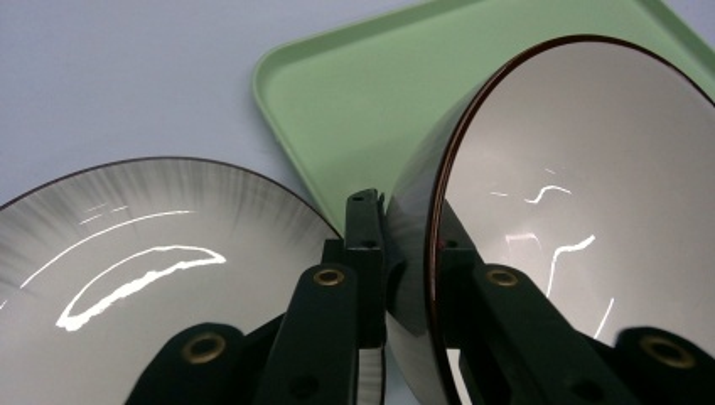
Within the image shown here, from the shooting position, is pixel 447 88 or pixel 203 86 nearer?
pixel 203 86

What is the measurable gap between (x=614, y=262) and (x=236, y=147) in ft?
0.622

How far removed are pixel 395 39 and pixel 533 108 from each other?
0.182 metres

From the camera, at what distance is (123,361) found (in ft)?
0.525

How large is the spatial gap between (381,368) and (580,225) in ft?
0.320

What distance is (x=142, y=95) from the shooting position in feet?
0.690

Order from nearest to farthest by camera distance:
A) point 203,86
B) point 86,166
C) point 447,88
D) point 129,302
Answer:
point 129,302
point 86,166
point 203,86
point 447,88

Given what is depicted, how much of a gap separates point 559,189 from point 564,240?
0.065 ft

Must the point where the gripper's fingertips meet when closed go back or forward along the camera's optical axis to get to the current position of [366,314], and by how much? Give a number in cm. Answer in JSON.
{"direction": "back", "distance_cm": 3.8}

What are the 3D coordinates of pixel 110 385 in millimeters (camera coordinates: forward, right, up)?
(156, -106, -79)

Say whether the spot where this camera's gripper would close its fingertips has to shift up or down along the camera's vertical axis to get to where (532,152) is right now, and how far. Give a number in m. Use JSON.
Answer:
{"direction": "up", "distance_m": 0.025}

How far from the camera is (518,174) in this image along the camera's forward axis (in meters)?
0.132

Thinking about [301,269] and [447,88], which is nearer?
[301,269]

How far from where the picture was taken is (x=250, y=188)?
0.582 feet

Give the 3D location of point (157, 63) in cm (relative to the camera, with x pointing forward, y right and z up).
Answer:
(22.0, -12.1, 8.4)

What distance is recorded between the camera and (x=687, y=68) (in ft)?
1.086

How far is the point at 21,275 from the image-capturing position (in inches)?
6.09

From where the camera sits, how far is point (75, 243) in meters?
0.165

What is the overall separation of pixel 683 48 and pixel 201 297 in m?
0.455

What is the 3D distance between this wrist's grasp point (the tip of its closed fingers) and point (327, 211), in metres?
0.094

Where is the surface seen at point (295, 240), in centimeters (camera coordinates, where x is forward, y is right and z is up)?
(18.1, -3.1, -1.9)

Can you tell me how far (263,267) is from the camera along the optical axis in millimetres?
182

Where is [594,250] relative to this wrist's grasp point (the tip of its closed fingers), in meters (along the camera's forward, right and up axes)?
(0.024, 0.080, -0.011)

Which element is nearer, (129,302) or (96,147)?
(129,302)

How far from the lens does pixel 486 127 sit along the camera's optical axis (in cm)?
11.8

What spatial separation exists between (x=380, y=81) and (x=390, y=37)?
0.043 metres

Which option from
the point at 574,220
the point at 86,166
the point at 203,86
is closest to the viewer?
the point at 574,220
